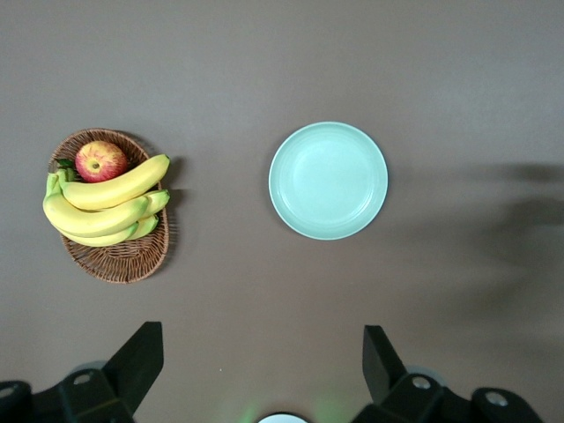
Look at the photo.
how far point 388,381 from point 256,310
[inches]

Just about 22.5 in.

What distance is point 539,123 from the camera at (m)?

Estimated at 0.554 m.

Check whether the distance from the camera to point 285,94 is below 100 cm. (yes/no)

yes

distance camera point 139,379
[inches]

Looks like 5.0 in.

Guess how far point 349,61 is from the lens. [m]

Maybe 0.552 m.

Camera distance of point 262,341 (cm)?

I'd say 67.8 cm.

